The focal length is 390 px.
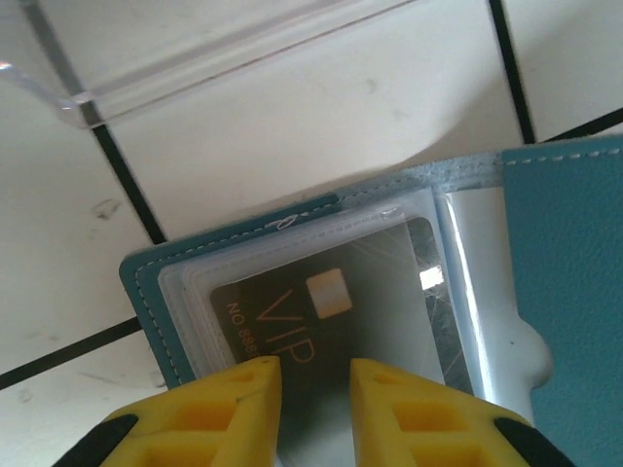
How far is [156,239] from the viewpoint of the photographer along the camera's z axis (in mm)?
97

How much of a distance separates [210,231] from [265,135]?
0.089 ft

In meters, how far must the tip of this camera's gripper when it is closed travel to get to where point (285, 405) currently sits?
0.013

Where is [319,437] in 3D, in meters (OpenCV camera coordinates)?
(0.003, 0.053, 0.101)

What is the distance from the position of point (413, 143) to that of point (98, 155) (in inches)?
3.04

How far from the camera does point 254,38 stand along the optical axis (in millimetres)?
88

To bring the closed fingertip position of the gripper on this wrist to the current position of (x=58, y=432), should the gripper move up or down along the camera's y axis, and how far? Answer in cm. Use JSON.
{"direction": "down", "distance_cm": 2.1}

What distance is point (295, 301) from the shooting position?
0.310 ft

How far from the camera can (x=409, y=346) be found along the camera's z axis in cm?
10.2

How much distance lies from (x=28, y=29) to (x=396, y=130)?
0.086 meters

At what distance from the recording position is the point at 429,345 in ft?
0.337

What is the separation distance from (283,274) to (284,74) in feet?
0.157

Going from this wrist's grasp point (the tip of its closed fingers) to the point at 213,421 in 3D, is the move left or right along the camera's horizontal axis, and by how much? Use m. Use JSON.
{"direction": "left", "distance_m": 0.019}

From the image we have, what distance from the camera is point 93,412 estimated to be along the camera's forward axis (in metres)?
0.106

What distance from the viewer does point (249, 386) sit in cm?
7.4

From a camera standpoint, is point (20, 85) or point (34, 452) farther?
point (34, 452)

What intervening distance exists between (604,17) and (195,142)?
0.353 feet

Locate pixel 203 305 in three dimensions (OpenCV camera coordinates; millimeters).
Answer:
(-25, 17, 93)

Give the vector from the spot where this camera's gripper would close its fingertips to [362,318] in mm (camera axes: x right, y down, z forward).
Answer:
(12, -13, 4)

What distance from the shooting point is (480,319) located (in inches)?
4.16

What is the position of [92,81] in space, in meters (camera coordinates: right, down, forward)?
(-0.049, -0.035, 0.086)

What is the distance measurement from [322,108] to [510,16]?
0.052m

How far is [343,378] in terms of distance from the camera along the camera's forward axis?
0.100 metres
